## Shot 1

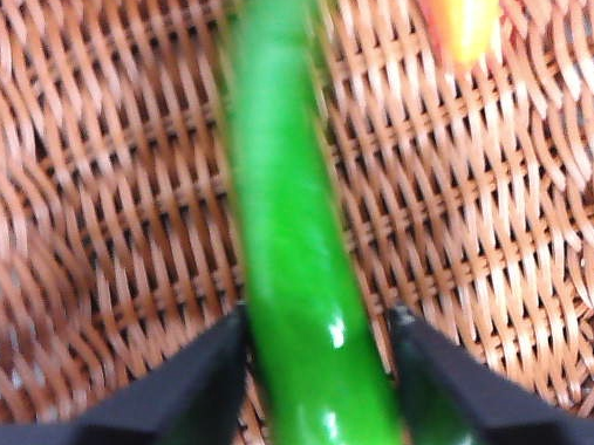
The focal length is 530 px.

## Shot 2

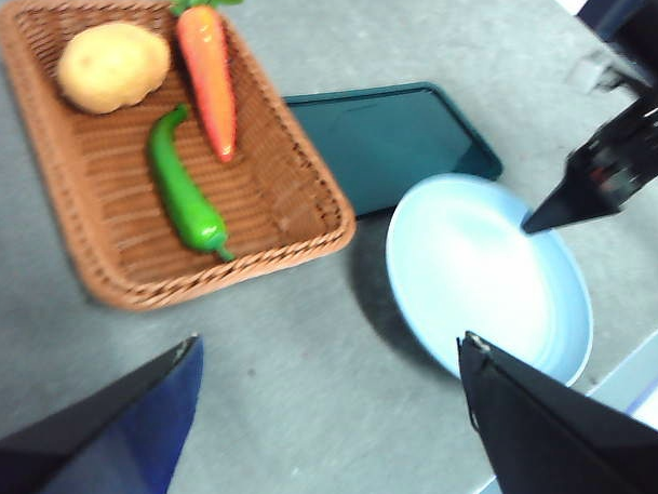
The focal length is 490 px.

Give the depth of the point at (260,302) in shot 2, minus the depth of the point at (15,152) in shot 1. 23.8 cm
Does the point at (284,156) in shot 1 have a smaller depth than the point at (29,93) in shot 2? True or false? true
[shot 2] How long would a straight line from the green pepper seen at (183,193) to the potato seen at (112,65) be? approximately 12.2 cm
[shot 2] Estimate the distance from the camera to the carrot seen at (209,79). approximately 43.2 cm
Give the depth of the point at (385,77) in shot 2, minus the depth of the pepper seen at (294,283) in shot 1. 50.5 cm
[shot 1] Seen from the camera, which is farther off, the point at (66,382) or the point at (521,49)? the point at (521,49)
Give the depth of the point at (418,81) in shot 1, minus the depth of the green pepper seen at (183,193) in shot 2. -21.8 cm
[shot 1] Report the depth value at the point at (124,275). approximately 15.0 cm
